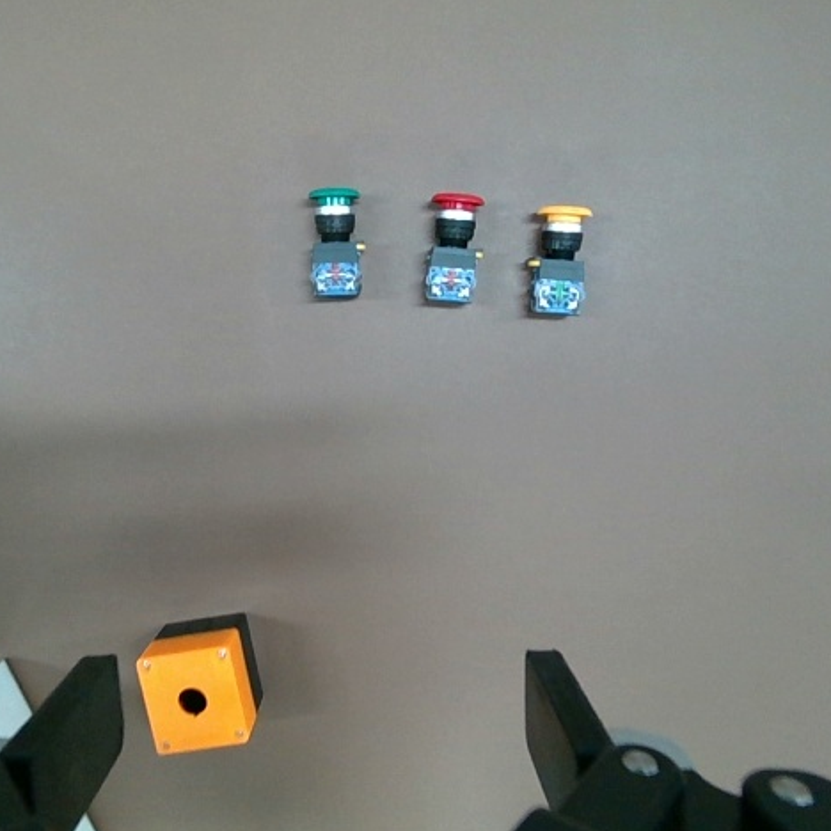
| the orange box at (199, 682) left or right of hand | left |
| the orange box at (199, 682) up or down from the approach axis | down |
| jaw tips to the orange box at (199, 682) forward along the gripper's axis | 33 centimeters |
